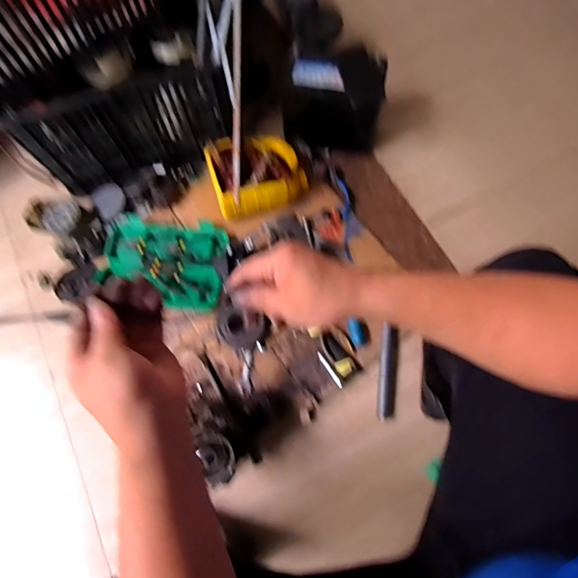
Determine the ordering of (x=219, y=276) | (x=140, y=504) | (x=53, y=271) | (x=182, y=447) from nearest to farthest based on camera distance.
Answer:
(x=140, y=504) → (x=182, y=447) → (x=219, y=276) → (x=53, y=271)

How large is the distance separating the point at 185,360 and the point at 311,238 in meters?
0.416

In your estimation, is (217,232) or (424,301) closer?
(424,301)

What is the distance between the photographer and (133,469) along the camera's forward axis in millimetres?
275

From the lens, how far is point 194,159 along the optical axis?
0.996 metres

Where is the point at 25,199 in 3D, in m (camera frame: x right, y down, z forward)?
(-0.736, -0.250, 1.057)

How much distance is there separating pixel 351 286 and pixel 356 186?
74.0cm

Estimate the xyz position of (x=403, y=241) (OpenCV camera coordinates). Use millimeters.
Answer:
(285, -118, 943)

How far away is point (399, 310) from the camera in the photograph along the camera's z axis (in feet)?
1.058

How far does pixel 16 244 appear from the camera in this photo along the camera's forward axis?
102.2cm

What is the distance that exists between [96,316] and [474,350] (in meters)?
0.333

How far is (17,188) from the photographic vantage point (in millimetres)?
1101

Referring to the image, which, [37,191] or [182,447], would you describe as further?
[37,191]

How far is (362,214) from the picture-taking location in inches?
38.30

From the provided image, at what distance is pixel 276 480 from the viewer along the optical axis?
2.553ft

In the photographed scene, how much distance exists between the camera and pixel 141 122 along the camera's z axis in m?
0.892

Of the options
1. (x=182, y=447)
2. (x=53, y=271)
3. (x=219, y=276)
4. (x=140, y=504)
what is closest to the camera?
(x=140, y=504)

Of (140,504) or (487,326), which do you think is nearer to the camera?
(140,504)

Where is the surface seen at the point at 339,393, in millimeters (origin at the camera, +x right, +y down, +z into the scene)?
(110, 227, 822)

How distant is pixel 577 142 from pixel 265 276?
6.283ft

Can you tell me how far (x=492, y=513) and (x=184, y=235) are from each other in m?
0.817

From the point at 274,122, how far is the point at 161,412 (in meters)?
0.959

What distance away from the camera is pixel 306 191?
94.7 cm
